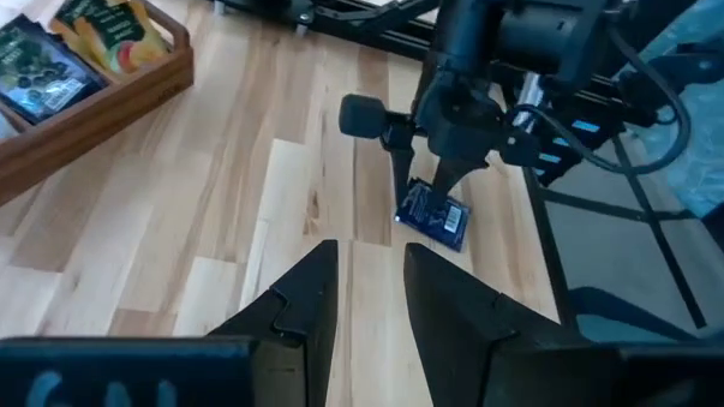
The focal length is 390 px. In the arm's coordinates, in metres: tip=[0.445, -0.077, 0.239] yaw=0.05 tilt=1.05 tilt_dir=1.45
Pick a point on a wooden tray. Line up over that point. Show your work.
Wooden tray: at (0, 172)
Going straight down, the gripper lands: below the picture
Gap right in the picture ≈ -0.222 m
Gap up in the picture ≈ 0.137 m
Picture right, in the arm's axes = (cos(yaw), sin(yaw)) = (cos(0.05), sin(0.05)) = (0.999, 0.050)
Picture up, in the arm's axes = (-sin(yaw), cos(yaw)) = (-0.050, 0.999)
Move = gap right · picture right + gap up · picture up = -0.222 · (0.999, 0.050) + 0.137 · (-0.050, 0.999) = (-0.229, 0.126) m
New position = tip + move = (0.445, -0.077) + (-0.229, 0.126) = (0.216, 0.049) m
Distance to move = √((-0.229)² + 0.126²) = 0.261 m
Lined up before the move (within 0.02 m)? 0.261 ≥ 0.02, so no
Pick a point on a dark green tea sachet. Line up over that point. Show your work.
Dark green tea sachet: at (22, 64)
Going straight down, the gripper lands: below the picture
Gap right in the picture ≈ -0.234 m
Gap up in the picture ≈ 0.217 m
Picture right, in the arm's axes = (cos(yaw), sin(yaw)) = (cos(0.05), sin(0.05)) = (0.999, 0.050)
Picture up, in the arm's axes = (-sin(yaw), cos(yaw)) = (-0.050, 0.999)
Move = gap right · picture right + gap up · picture up = -0.234 · (0.999, 0.050) + 0.217 · (-0.050, 0.999) = (-0.245, 0.205) m
New position = tip + move = (0.445, -0.077) + (-0.245, 0.205) = (0.200, 0.128) m
Distance to move = √((-0.245)² + 0.205²) = 0.319 m
Lined up before the move (within 0.02 m)? 0.319 ≥ 0.02, so no
